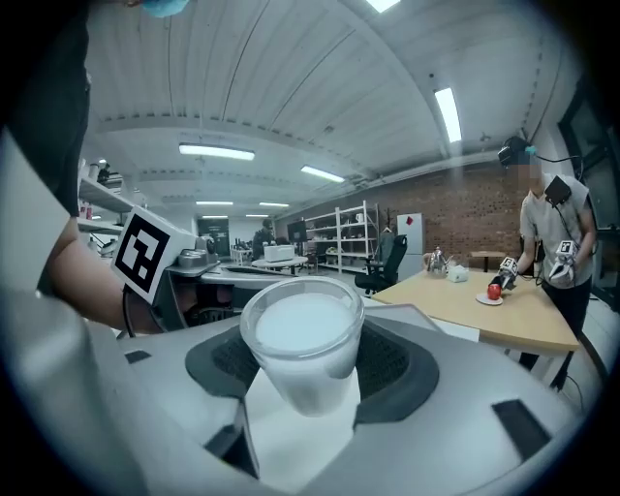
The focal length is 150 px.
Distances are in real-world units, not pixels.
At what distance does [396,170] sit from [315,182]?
7.899 feet

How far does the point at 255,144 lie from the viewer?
7.354 feet

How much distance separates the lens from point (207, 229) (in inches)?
239.13

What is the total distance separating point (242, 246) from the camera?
5.808 metres

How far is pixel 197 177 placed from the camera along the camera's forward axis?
2.882 m

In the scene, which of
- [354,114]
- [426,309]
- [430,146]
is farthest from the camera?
[430,146]

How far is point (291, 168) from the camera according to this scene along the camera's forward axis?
3321 mm

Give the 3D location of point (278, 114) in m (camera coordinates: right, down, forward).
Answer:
(-0.439, -1.793, 1.618)

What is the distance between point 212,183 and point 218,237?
11.848ft

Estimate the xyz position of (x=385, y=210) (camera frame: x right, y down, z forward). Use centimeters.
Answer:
(202.2, -90.4, 366.2)

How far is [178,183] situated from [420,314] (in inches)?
202.59

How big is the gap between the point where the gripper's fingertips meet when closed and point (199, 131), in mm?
2566

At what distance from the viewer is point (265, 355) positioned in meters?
0.093

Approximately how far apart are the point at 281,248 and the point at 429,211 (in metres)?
3.297

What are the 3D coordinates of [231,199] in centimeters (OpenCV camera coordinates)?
(-297.7, -169.7, 500.5)

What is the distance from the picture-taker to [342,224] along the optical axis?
4.499 meters

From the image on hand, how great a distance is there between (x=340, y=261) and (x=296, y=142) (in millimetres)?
3197

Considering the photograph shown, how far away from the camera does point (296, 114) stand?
165.2 centimetres

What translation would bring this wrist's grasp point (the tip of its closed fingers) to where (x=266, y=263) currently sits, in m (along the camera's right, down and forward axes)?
(-0.670, 0.258, 2.123)

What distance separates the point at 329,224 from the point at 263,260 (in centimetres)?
307.9

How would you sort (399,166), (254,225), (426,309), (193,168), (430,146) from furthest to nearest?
1. (254,225)
2. (399,166)
3. (193,168)
4. (430,146)
5. (426,309)

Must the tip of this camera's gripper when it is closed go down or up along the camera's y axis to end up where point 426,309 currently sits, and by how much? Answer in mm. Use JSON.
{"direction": "down", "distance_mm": 247}

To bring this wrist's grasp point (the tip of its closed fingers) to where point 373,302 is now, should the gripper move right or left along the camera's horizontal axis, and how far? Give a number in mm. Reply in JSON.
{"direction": "right", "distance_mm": 329}

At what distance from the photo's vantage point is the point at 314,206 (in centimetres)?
604.6

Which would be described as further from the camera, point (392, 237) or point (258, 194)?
point (258, 194)

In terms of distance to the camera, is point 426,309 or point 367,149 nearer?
point 426,309
